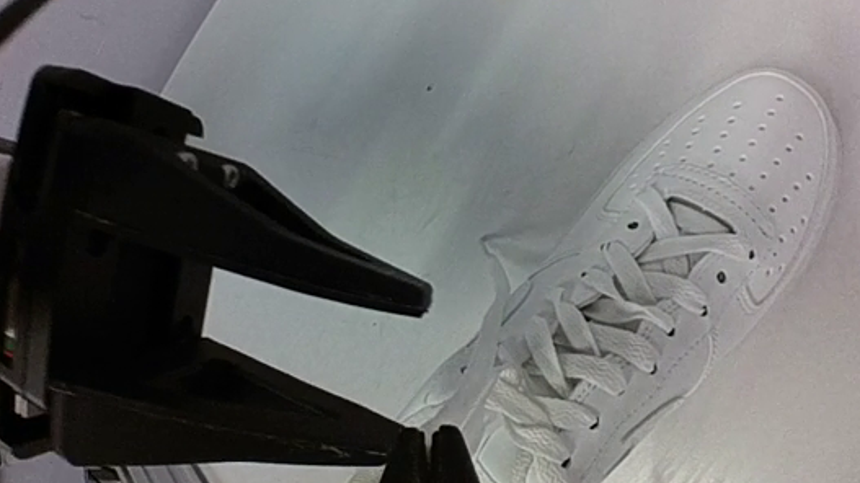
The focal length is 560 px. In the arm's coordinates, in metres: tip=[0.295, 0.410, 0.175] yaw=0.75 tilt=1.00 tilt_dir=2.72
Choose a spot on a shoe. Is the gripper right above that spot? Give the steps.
Shoe: at (710, 217)
Where the gripper would land: (563, 425)
Error right in the picture ≈ 0.047 m
Error up in the picture ≈ 0.064 m
Picture right, in the arm's axes = (cos(yaw), sin(yaw)) = (cos(0.75), sin(0.75)) = (0.732, 0.682)
Picture up, in the arm's axes = (-sin(yaw), cos(yaw)) = (-0.682, 0.732)
Move = error right · picture right + error up · picture up = 0.047 · (0.732, 0.682) + 0.064 · (-0.682, 0.732) = (-0.009, 0.079) m
New position = tip + move = (0.295, 0.410) + (-0.009, 0.079) = (0.286, 0.489) m
Distance to move = √((-0.009)² + 0.079²) = 0.080 m
Lined up (within 0.02 m)? 0.080 ≥ 0.02, so no
